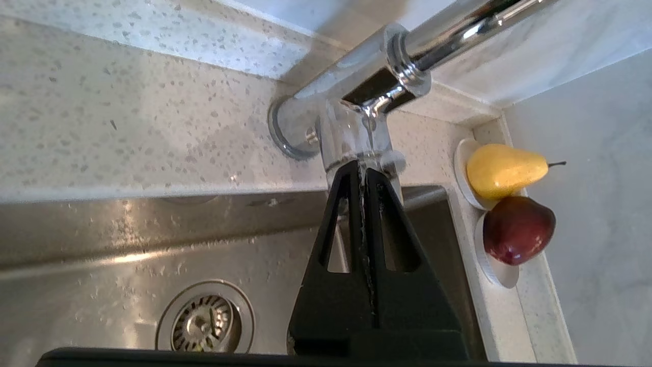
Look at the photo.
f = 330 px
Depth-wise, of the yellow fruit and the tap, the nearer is the tap.
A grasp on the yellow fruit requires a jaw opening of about 8.1 cm.
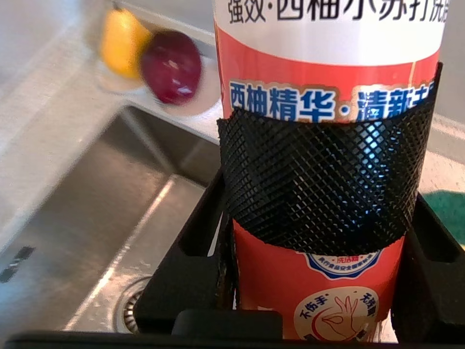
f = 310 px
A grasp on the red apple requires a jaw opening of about 7.1 cm.
